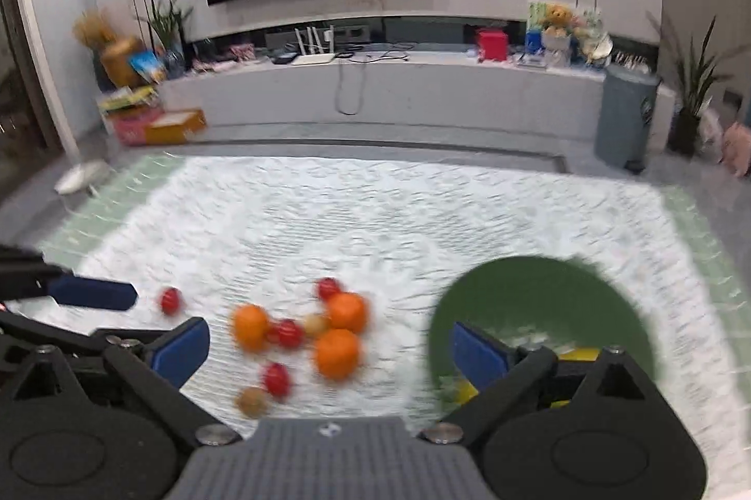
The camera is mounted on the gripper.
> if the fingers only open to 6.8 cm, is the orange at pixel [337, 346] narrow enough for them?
Yes
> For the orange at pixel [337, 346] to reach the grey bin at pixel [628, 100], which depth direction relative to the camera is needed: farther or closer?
farther
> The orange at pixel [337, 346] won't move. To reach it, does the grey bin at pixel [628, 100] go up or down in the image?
down
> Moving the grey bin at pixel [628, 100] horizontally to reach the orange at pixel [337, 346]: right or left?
left
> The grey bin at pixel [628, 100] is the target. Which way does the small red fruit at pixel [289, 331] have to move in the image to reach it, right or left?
right
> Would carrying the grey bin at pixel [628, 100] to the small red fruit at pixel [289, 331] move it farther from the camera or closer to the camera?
closer
